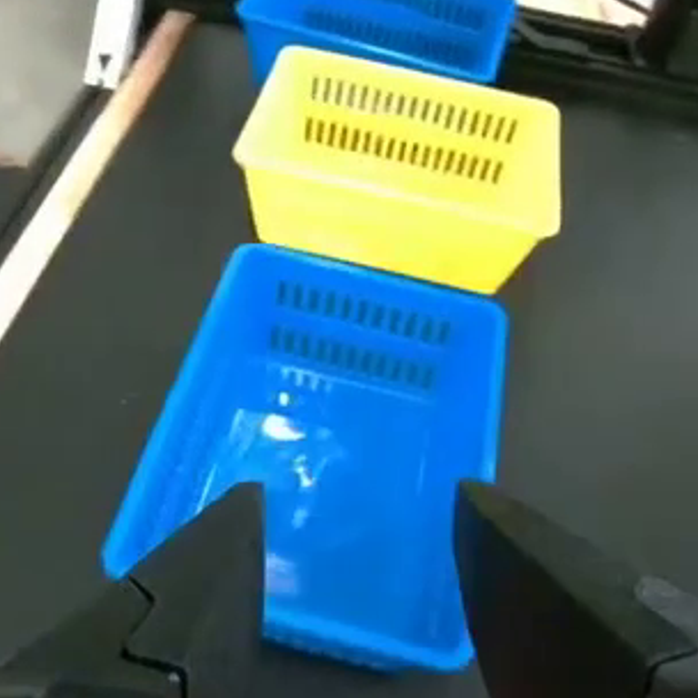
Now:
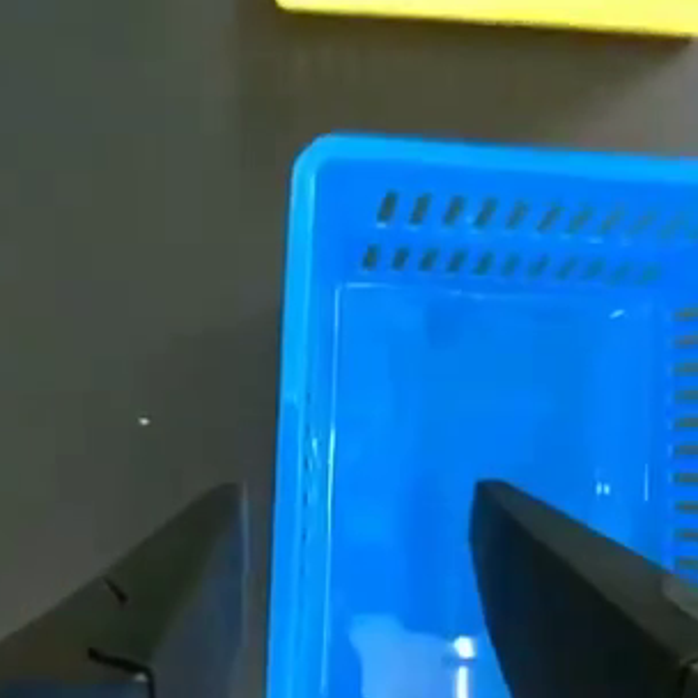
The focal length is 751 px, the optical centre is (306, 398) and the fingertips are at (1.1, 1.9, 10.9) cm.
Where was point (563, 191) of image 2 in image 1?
[373, 292]
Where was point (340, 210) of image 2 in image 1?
[254, 289]
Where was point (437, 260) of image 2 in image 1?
[310, 345]
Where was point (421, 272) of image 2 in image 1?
[303, 356]
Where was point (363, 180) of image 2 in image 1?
[271, 269]
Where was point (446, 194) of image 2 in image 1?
[309, 285]
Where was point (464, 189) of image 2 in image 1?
[320, 283]
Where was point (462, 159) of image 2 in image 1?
[322, 263]
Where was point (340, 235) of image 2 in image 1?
[254, 311]
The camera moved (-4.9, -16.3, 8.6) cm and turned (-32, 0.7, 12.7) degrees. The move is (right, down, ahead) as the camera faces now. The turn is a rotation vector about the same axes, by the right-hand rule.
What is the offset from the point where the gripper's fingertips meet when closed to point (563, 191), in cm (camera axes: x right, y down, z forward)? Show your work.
Same point in image 1: (373, 292)
Lens distortion: small
With the camera's turn undone = (373, 292) rotated by (32, -0.7, -12.7) degrees = (293, -245)
Disparity in y = -245 - 191 = -436 px
Pixels from centre = -245 - 398 = -643 px
Depth = (focal length × move down - pixels from centre × move ahead) / disparity = (751 × (-16.3) - (-643) × 8.6) / (-436) = (-12241.3 - (-5529.8)) / (-436) = -6711.5 / (-436) = 15.4 cm
Right of the camera = (x - centre x) × depth / focal length = (563 - 306) × 15.4 / 751 = 5.3 cm
Down from the camera = (y - centre y) × depth / focal length = (191 - 398) × 15.4 / 751 = -4.2 cm
From the fingertips = (right, down, depth) - fingertips = (5.3, -4.2, 15.4) - (1.1, 1.9, 10.9) = (4.2, -6.1, 4.5) cm
Between the fingers? no
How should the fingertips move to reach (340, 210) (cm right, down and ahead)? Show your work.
Same point in image 1: (254, 289)
Lens distortion: small
With the camera's turn undone = (254, 289) rotated by (32, -0.7, -12.7) degrees = (142, -211)
Disparity in y = -211 - 210 = -421 px
Pixels from centre = -211 - 398 = -609 px
Depth = (focal length × move down - pixels from centre × move ahead) / disparity = (751 × (-16.3) - (-609) × 8.6) / (-421) = (-12241.3 - (-5237.4)) / (-421) = -7003.9 / (-421) = 16.6 cm
Right of the camera = (x - centre x) × depth / focal length = (340 - 306) × 16.6 / 751 = 0.8 cm
Down from the camera = (y - centre y) × depth / focal length = (210 - 398) × 16.6 / 751 = -4.2 cm
From the fingertips = (right, down, depth) - fingertips = (0.8, -4.2, 16.6) - (1.1, 1.9, 10.9) = (-0.3, -6.1, 5.7) cm
Between the fingers? no
